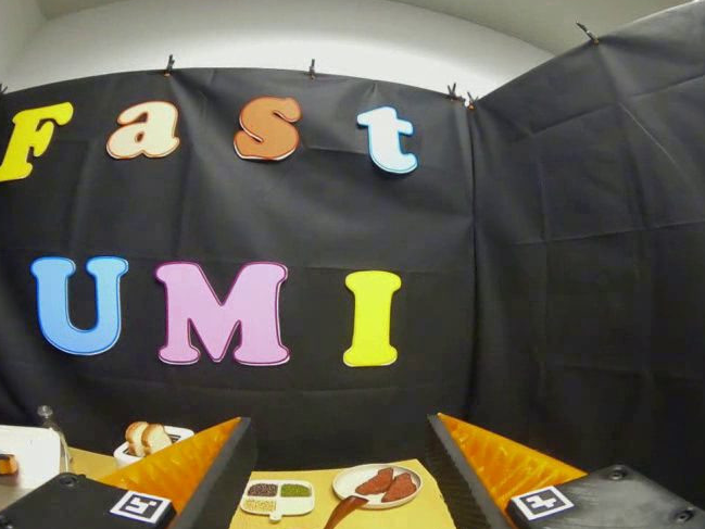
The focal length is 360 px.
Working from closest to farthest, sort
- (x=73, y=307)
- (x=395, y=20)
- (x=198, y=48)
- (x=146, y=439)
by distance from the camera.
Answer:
(x=146, y=439) < (x=73, y=307) < (x=198, y=48) < (x=395, y=20)

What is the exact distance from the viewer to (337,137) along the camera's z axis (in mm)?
1026

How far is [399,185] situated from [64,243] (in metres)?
1.045

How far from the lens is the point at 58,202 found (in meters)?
0.751

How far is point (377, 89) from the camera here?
1.116m

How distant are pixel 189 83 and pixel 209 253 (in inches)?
26.97

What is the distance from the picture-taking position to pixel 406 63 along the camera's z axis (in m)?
1.287

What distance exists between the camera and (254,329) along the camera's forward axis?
867mm

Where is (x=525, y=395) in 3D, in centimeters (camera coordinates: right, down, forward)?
(49.2, 42.0, 83.4)

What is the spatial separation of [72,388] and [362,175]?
115.1 cm

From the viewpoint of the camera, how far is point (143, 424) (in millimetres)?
551

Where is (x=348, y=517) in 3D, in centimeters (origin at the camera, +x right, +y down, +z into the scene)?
(-0.2, 56.4, 51.2)

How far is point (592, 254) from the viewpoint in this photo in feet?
2.397

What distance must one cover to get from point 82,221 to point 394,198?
94.9 centimetres

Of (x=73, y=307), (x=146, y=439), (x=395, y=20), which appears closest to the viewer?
(x=146, y=439)

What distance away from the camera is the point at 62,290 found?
2.400 ft

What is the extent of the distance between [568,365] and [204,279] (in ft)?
3.233

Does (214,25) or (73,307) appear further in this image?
(214,25)

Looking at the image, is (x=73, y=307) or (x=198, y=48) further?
(x=198, y=48)

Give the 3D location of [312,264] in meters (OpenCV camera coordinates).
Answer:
(-0.108, 0.000, 0.935)

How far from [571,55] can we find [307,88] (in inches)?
35.71

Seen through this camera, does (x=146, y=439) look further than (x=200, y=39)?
No

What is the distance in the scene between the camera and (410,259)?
40.04 inches
